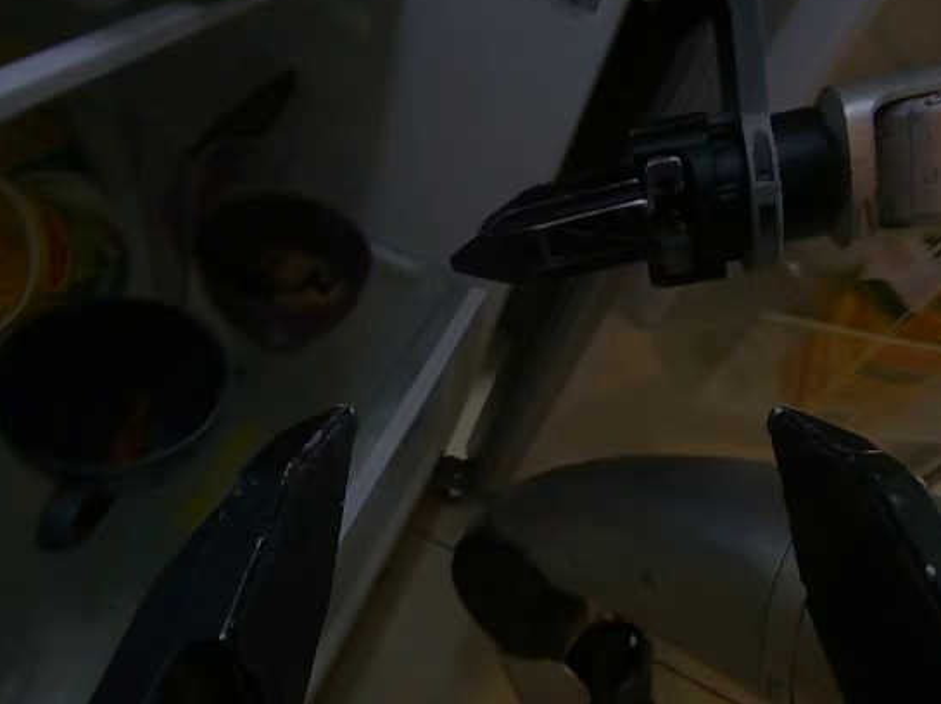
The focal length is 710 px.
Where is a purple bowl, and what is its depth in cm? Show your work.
Pixel: (284, 261)
Endpoints: (215, 302), (355, 224)
Size in pixels = sqrt((355 - 215)**2 + (302 - 224)**2) = 160 px
Physical size ~ 9.6 cm
Depth = focal length * physical size / size in pixels = 710 * 9.6 / 160 = 42.6 cm
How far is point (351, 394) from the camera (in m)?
0.487
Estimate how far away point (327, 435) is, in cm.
9.6
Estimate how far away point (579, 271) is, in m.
0.266
